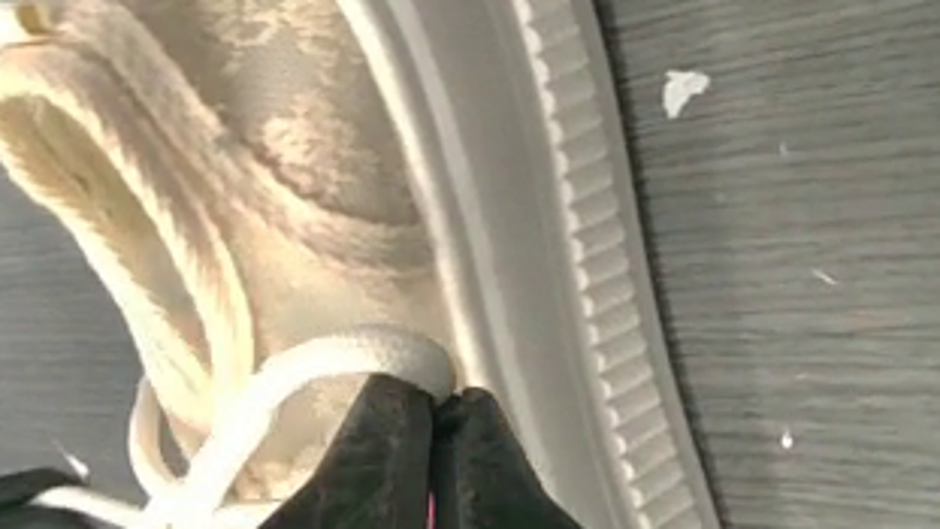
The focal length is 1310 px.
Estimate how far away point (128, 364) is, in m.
0.374
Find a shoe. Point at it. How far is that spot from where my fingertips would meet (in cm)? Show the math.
Where the fingertips would meet: at (434, 416), depth ≈ 14.9 cm
Shoe: at (294, 104), depth ≈ 19.1 cm
Ahead = object depth − fingertip depth = 19.1 − 14.9 = 4.2 cm
Right of the fingertips ≈ -2.1 cm
Down from the fingertips ≈ -4.0 cm
Distance = √(ahead² + right² + down²) = √(4.2² + (-2.1)² + (-4.0)²) = 6.2 cm
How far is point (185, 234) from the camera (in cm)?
18.9
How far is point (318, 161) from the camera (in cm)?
19.1
